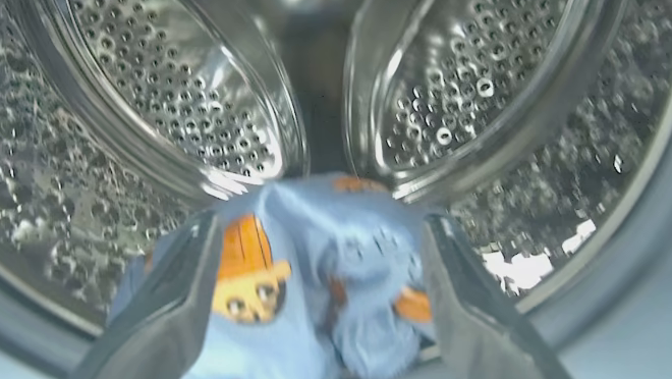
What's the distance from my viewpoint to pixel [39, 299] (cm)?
It's about 26.5 cm away.
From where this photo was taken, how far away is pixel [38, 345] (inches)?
It's about 9.7 in away.
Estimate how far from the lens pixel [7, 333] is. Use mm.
Depth: 240 mm.
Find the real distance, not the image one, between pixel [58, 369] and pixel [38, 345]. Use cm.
~1.5 cm
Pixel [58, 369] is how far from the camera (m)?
Estimated at 0.246 m.
